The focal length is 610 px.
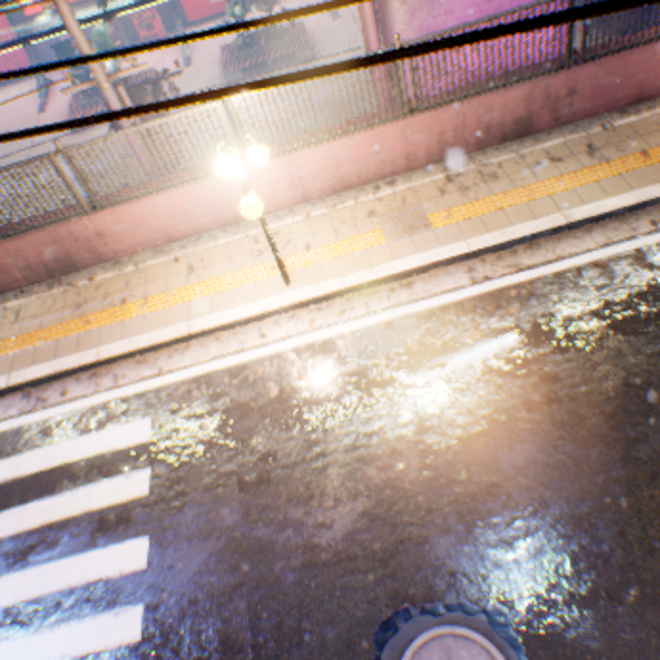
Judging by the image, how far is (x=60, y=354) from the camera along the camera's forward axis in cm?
902

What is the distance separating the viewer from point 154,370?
8.73 m

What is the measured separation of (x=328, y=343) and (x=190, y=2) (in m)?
26.2

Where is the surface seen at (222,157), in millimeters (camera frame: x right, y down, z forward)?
(-1352, -2186, 7413)

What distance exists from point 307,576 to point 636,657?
3.01 metres

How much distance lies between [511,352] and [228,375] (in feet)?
12.1

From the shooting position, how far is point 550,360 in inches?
296

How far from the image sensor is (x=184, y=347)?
8.85 metres

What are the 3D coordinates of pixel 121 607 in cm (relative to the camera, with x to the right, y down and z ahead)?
(-223, 288, 694)

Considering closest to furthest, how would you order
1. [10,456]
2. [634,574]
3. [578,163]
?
[634,574] → [10,456] → [578,163]

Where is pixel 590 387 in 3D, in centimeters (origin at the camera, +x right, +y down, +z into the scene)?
(294, 59, 722)

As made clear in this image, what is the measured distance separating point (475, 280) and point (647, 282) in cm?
210

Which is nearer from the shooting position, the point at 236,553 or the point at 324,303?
the point at 236,553

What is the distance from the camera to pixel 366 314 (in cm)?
851

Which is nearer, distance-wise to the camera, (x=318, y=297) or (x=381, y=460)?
(x=381, y=460)

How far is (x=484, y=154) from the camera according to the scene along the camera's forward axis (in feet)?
31.4

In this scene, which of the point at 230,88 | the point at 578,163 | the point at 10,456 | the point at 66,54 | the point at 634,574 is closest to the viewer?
the point at 230,88

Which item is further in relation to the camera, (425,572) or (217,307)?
(217,307)

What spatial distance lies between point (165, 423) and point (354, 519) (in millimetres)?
2827

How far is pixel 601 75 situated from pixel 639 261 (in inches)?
120

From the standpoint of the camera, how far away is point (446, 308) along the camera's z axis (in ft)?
27.2

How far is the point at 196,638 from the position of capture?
6.61 metres

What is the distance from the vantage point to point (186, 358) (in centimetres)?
872
